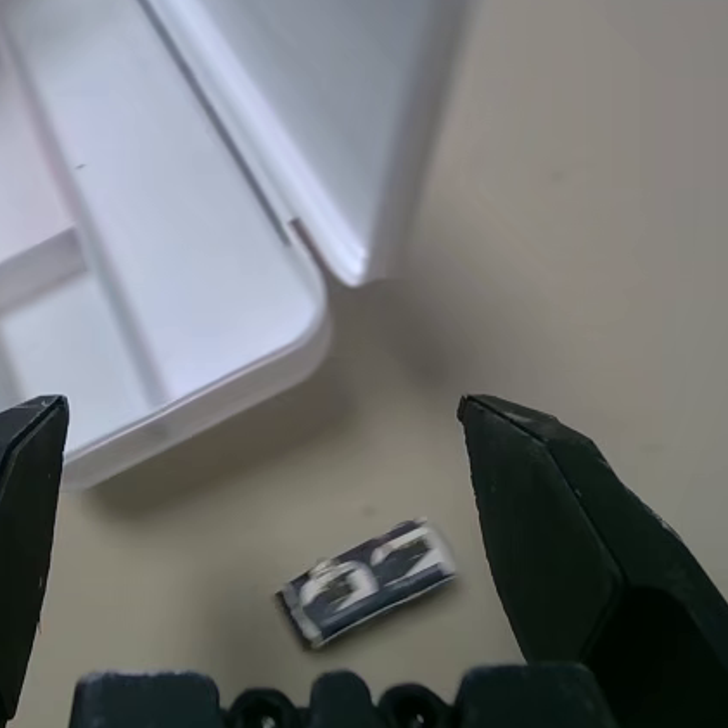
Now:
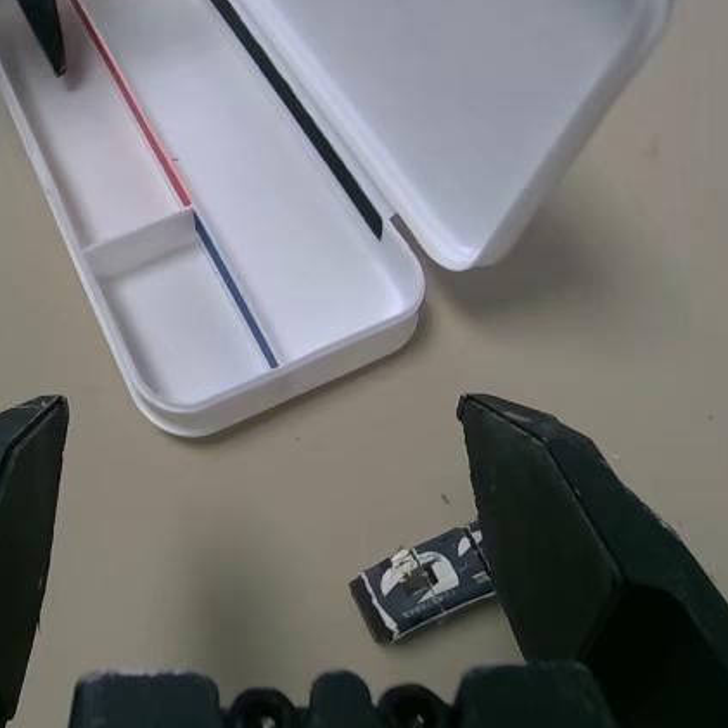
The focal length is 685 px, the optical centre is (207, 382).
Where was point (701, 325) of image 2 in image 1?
[598, 335]
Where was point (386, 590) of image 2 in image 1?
[307, 600]
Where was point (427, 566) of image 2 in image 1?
[345, 576]
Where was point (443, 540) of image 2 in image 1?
[360, 550]
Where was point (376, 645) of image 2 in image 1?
[302, 652]
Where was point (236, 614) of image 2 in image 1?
[168, 631]
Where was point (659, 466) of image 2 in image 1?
hidden
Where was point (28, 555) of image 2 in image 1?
on the gripper
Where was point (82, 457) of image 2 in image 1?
out of view
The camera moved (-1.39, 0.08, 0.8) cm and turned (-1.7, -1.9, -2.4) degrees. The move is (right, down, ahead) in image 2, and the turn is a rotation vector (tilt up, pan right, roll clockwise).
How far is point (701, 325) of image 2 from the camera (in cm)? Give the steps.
In image 1: (598, 335)
Lens distortion: too large to triangulate
Depth: about 17.9 cm
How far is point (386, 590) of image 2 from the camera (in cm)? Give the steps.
In image 1: (307, 600)
Lens distortion: small
Corrected for the turn = (307, 600) rotated by (1.7, 1.9, 2.4) degrees = (321, 583)
Disparity in x = 321 - 386 = -65 px
Pixels from centre = 321 - 207 = 114 px
Depth = (focal length * move right - pixels from centre * move ahead) / disparity = (685 * (-1.39) - 114 * 0.8) / (-65) = (-952.15 - 91.2) / (-65) = -1043.35 / (-65) = 16.1 cm
